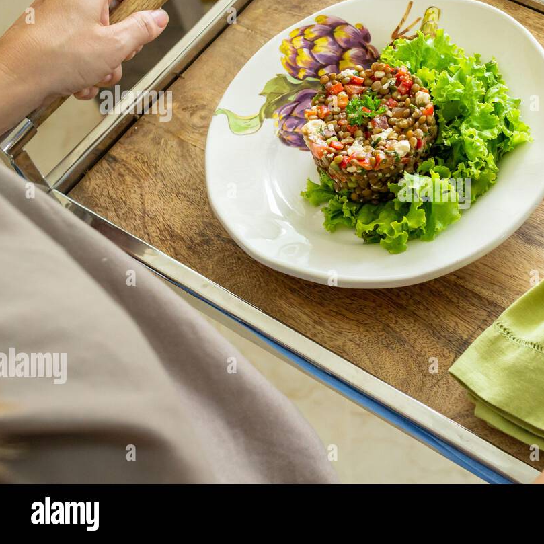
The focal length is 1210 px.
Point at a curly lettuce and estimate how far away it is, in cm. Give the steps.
Position in the image: (451, 154)
Edge pixels: (376, 242), (493, 58)
Size in pixels = sqrt((493 - 376)^2 + (242 - 58)^2) = 218 px
Physical size: about 16.7 cm
Distance = focal length * physical size / size in pixels = 1210 * 16.7 / 218 = 92.7 cm
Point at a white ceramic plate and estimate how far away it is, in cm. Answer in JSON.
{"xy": [284, 171], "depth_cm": 98.1}
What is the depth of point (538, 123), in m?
0.934
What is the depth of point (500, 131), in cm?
92.4
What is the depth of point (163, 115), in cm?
105.3
